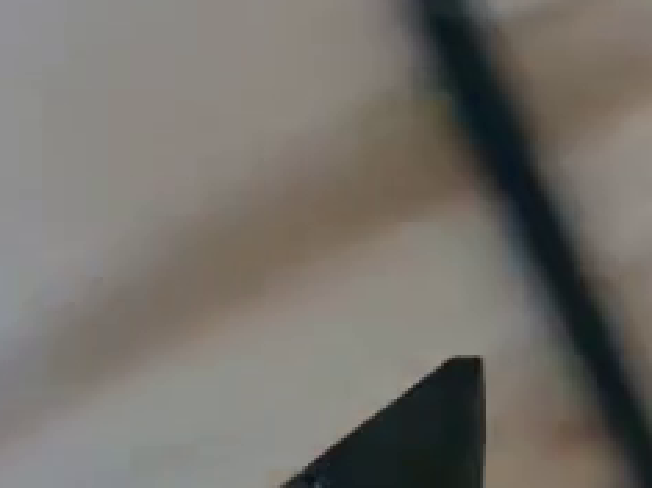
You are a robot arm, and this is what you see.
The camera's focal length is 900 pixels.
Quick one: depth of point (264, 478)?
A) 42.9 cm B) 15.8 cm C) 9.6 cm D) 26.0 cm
B) 15.8 cm
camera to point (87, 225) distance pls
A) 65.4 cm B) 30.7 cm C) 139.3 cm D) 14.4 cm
D) 14.4 cm
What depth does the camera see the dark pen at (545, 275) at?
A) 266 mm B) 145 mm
B) 145 mm
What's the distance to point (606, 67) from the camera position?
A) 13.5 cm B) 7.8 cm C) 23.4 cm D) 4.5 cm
A) 13.5 cm
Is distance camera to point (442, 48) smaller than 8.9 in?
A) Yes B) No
A) Yes
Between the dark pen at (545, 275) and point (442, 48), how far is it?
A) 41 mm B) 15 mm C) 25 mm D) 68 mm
A) 41 mm
